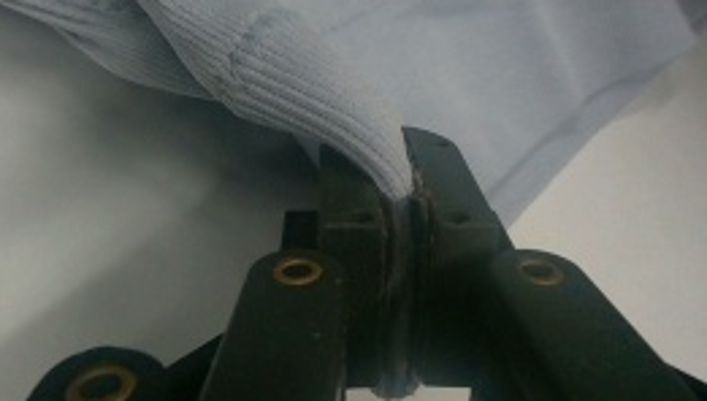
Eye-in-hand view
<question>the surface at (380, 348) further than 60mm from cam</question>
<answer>Yes.</answer>
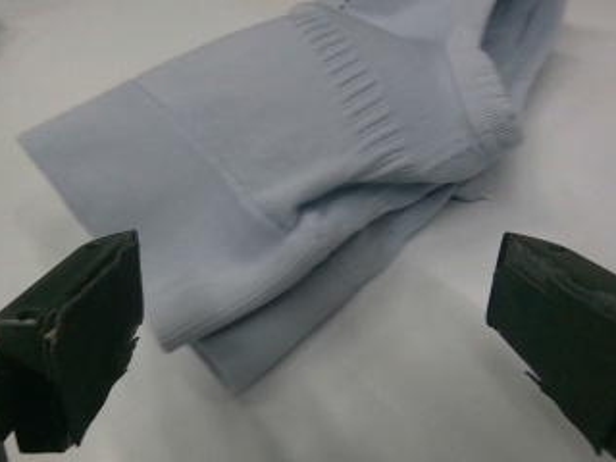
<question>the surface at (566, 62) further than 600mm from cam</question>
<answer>No.</answer>
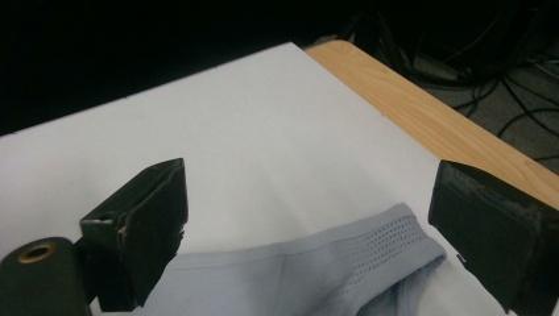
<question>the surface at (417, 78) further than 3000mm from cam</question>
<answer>No.</answer>
